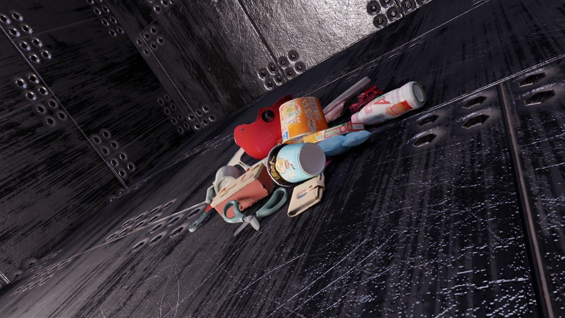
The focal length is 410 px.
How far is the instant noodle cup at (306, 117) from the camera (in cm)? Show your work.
Edges: (280, 124), (322, 110)
Real span across the line of sight ≈ 13.1 cm
Apparent span = √((322 - 280)² + (124 - 110)²) = 44 px
Distance from the camera = focal length · real span / apparent span = 410 · 13.1 / 44 = 122.1 cm
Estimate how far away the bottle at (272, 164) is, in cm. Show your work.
Edges: (280, 143), (280, 186)
Real span across the line of sight ≈ 12.3 cm
Apparent span = 186 - 143 = 43 px
Distance from the camera = focal length · real span / apparent span = 410 · 12.3 / 43 = 117.3 cm
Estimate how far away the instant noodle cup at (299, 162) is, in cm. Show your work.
Edges: (266, 164), (325, 164)
Real span across the line of sight ≈ 14.1 cm
Apparent span = 325 - 266 = 59 px
Distance from the camera = focal length · real span / apparent span = 410 · 14.1 / 59 = 98.0 cm
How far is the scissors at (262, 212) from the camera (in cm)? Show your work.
Edges: (221, 215), (287, 198)
Real span across the line of sight ≈ 16.4 cm
Apparent span = √((287 - 221)² + (215 - 198)²) = 68 px
Distance from the camera = focal length · real span / apparent span = 410 · 16.4 / 68 = 98.9 cm
